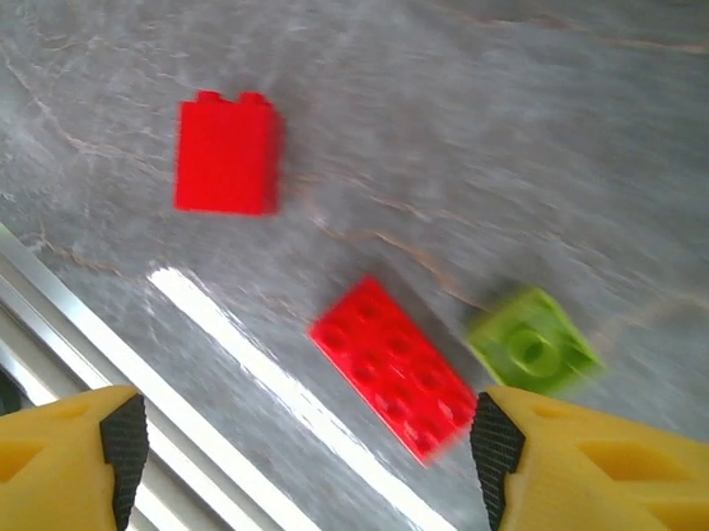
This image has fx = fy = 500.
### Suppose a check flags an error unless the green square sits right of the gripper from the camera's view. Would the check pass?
Yes

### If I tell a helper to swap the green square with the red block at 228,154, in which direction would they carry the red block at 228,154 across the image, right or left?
Right

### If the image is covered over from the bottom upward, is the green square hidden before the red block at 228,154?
Yes

